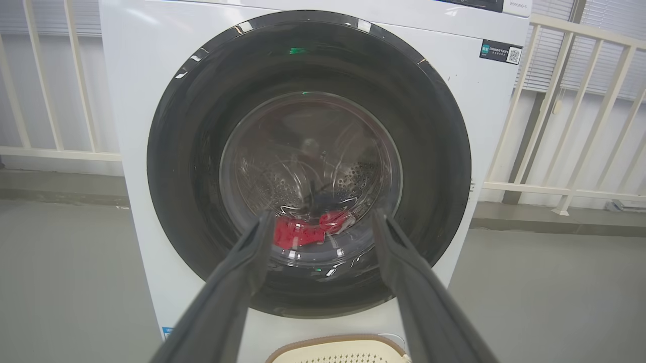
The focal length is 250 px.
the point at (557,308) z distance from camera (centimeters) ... 76
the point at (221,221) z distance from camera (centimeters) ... 40
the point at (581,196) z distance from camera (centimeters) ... 131
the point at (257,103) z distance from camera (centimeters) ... 34
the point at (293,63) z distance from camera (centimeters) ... 31
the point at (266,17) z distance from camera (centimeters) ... 29
